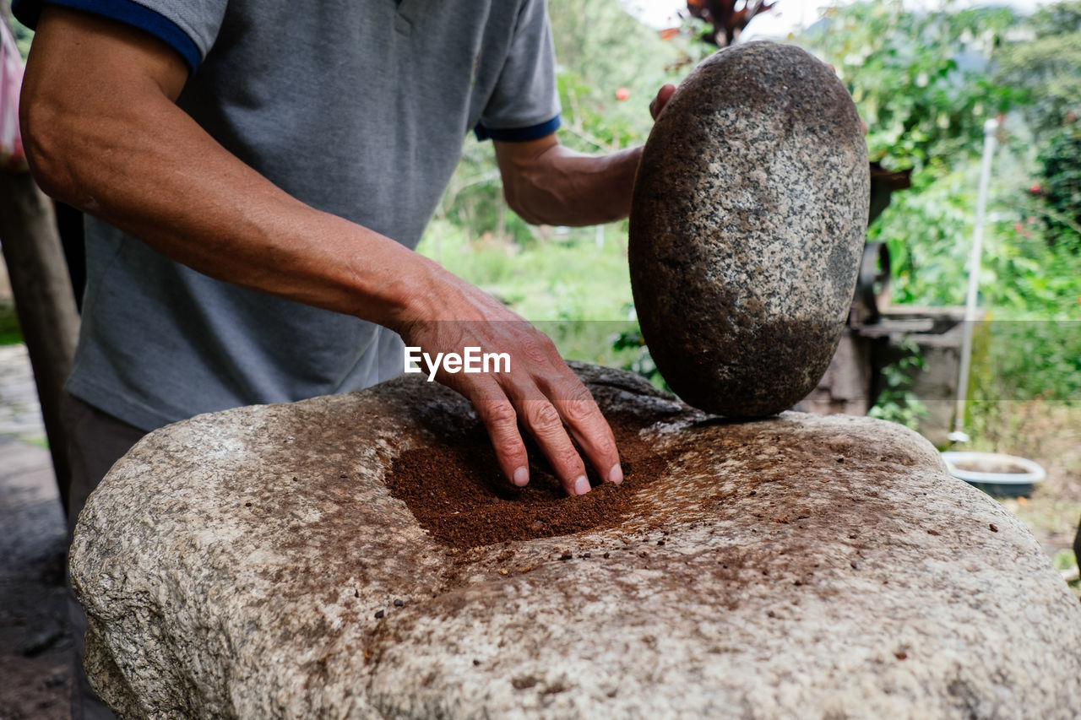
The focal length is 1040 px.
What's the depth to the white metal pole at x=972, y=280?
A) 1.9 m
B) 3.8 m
B
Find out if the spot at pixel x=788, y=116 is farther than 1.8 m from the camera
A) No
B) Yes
A
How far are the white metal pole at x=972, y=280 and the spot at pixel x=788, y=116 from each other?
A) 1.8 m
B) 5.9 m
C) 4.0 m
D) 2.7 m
D
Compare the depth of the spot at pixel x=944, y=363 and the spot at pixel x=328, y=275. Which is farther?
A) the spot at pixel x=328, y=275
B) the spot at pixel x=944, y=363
B
